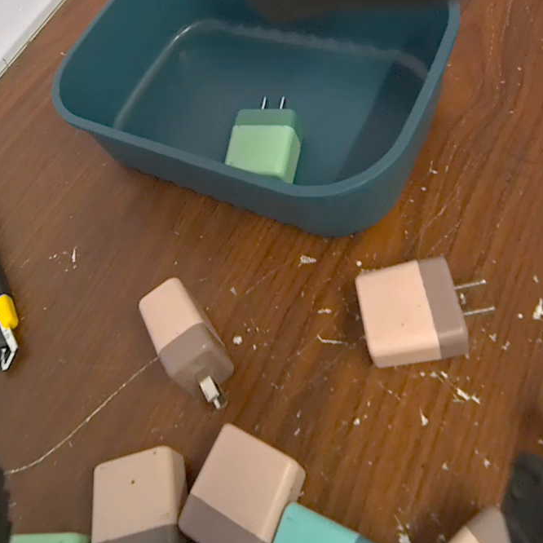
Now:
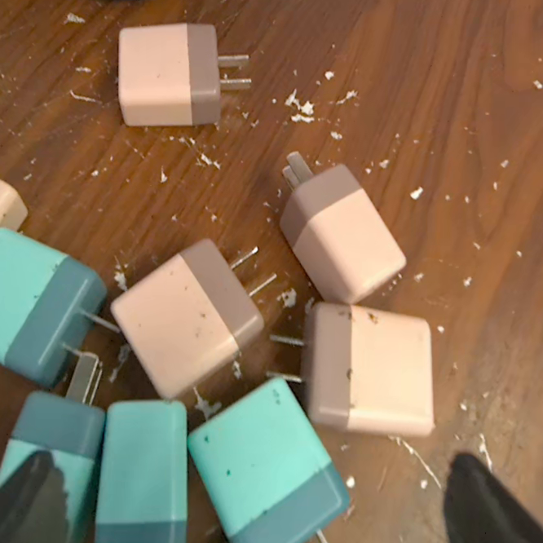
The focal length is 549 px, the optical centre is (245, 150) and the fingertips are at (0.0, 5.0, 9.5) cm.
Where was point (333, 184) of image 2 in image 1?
out of view
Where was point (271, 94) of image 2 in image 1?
[516, 309]
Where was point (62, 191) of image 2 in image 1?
[330, 444]
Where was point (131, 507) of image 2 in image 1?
out of view
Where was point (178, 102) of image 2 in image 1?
[426, 347]
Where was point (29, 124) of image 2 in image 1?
[288, 375]
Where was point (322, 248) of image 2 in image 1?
out of view
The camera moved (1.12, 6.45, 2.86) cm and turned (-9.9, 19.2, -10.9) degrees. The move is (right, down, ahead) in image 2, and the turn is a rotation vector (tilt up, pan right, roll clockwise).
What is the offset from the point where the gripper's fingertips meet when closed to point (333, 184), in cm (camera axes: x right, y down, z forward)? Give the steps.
Match in image 1: out of view, so can't triangulate
Depth by eye ≈ 21.7 cm
Right of the camera = (x − centre x) × depth / focal length = (333 − 245) × 21.7 / 549 = 3.5 cm
Down from the camera = (y − centre y) × depth / focal length = (184 − 150) × 21.7 / 549 = 1.3 cm
Offset = (right, down, depth) − fingertips = (3.5, 1.3, 21.7) − (0.0, 5.0, 9.5) = (3.5, -3.7, 12.2) cm
If I closed now, would that point be between the fingertips? no
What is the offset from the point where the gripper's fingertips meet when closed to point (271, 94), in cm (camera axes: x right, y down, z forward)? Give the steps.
Match in image 1: (516, 309)
Lens distortion: small, but non-square pixels can throw off triangulation
Depth by eye ≈ 28.0 cm
Right of the camera ≈ 1.4 cm
Down from the camera ≈ -2.6 cm
Offset = (right, down, depth) − fingertips = (1.4, -2.6, 28.0) − (0.0, 5.0, 9.5) = (1.4, -7.6, 18.5) cm
If I closed now, would that point be between the fingertips? no
